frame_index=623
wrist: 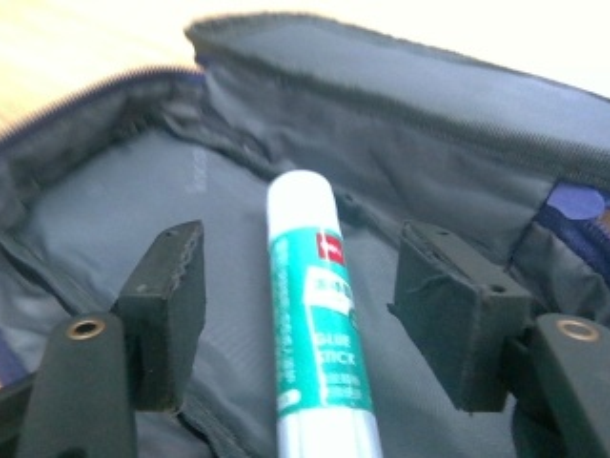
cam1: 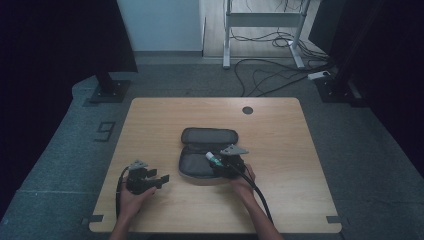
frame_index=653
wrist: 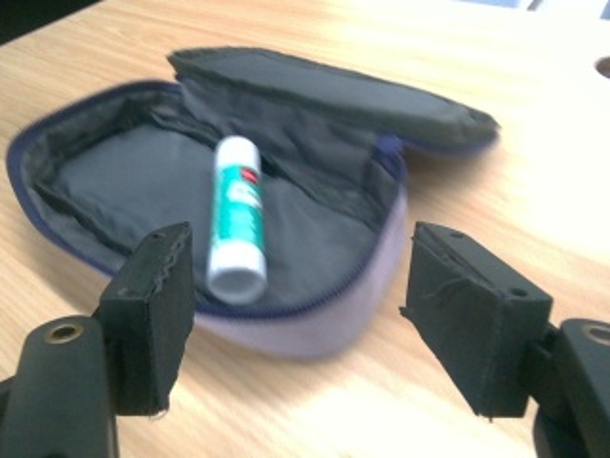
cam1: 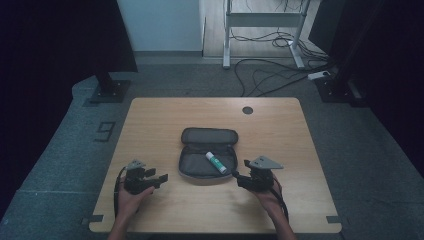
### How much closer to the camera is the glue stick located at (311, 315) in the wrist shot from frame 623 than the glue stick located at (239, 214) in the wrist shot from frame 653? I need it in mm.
75

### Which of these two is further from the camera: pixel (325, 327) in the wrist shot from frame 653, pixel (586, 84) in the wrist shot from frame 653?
pixel (586, 84) in the wrist shot from frame 653

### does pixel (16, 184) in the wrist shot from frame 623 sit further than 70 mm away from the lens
yes

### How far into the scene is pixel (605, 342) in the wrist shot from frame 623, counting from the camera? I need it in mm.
67

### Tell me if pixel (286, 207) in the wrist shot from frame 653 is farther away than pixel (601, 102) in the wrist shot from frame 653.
no

